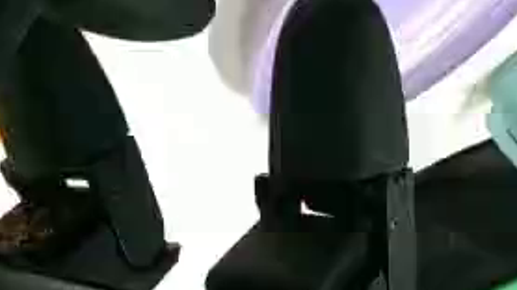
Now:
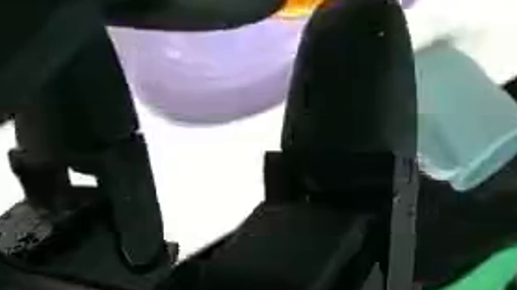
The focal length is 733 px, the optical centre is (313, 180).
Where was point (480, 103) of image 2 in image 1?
out of view
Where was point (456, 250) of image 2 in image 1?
out of view
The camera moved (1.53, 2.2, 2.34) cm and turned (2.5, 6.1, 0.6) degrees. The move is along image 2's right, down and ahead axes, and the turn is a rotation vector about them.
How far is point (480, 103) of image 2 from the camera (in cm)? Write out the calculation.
Match in image 1: out of view, so can't triangulate
Depth by eye ≈ 53.3 cm
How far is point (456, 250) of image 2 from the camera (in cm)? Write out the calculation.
Match in image 1: out of view, so can't triangulate
Depth by eye ≈ 103.4 cm
